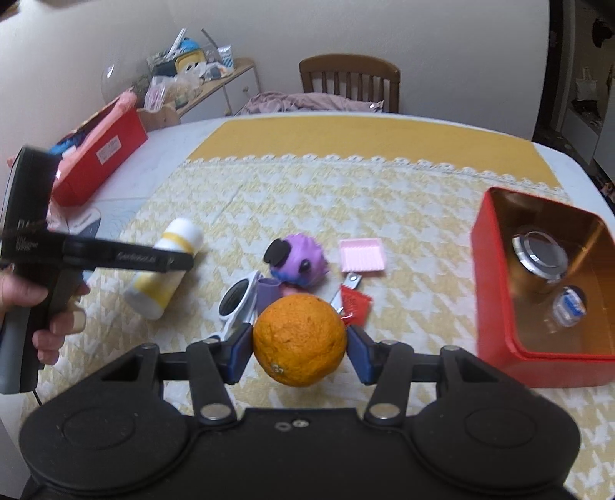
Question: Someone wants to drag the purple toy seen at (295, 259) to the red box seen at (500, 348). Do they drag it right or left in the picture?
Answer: right

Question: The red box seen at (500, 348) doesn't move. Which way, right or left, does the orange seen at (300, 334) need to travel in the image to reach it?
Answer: right

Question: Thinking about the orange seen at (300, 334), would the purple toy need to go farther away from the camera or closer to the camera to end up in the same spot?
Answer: closer

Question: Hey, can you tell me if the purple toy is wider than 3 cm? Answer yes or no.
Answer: yes

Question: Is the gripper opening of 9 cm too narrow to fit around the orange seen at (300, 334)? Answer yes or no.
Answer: no

